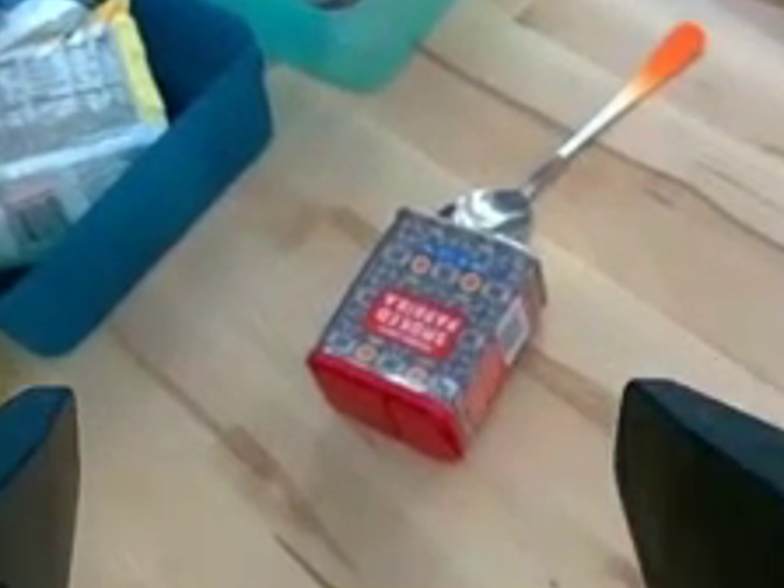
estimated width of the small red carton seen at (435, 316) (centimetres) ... 7
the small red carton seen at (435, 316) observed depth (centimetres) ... 45
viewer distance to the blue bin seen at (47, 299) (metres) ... 0.51
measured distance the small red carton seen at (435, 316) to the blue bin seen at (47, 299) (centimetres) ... 18
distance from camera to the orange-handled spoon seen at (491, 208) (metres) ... 0.51
